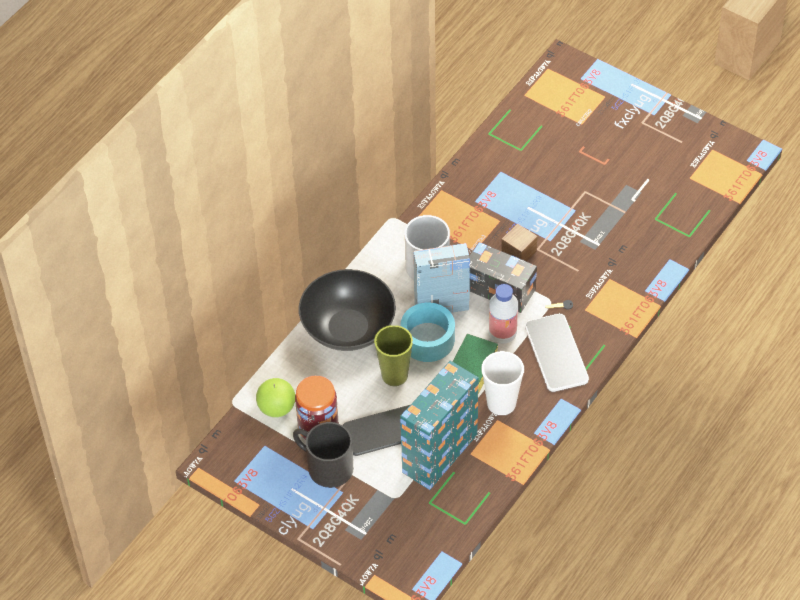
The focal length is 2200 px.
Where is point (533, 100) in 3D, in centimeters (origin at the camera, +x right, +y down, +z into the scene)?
(26.4, -39.4, 434.4)

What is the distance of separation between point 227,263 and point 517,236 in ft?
2.056

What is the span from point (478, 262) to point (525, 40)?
4.998 ft

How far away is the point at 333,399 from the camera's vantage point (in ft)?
12.478

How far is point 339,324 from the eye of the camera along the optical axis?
13.203ft

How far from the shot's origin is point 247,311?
4548 millimetres

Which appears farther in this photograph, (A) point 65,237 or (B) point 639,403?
(B) point 639,403

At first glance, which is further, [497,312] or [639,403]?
[639,403]

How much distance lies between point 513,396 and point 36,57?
2.048 meters

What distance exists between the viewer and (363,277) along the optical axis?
403.2 cm

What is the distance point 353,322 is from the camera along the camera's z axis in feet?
13.210

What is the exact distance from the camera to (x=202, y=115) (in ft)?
13.072

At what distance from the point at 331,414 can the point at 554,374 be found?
0.421 meters

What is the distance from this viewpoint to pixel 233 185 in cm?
422.2

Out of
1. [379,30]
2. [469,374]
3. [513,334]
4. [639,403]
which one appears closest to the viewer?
[469,374]

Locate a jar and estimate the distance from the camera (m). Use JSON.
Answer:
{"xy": [315, 402], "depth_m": 3.790}

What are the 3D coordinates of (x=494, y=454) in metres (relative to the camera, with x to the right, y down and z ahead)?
(0.166, 0.271, 3.858)

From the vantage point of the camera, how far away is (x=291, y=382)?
3.955 meters
